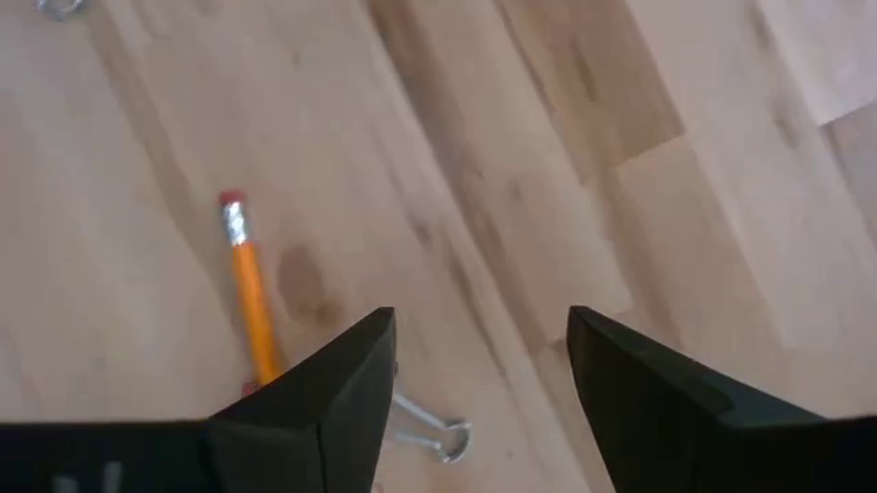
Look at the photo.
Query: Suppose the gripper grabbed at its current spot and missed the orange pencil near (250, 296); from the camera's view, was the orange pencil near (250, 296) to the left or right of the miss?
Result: left
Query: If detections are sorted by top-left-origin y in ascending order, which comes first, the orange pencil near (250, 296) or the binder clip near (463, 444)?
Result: the orange pencil
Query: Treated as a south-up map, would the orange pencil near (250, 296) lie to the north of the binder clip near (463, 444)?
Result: no
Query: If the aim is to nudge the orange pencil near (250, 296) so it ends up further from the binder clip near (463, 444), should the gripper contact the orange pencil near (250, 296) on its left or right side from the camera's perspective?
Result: right
